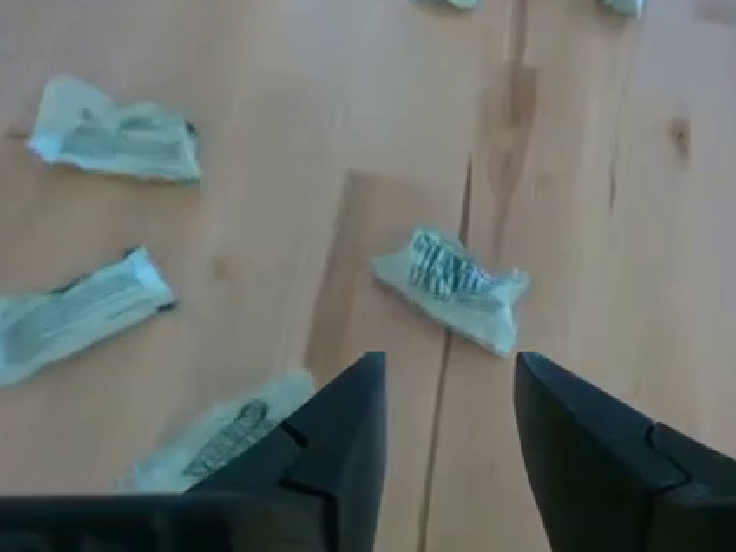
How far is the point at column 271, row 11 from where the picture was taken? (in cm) around 23.4 centimeters
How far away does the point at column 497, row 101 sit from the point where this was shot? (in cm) around 22.2 centimeters
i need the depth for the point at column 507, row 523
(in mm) around 164 millimeters
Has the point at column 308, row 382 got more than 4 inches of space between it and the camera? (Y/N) Y
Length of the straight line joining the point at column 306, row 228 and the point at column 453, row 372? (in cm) around 7.0 centimeters
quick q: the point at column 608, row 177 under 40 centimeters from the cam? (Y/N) Y
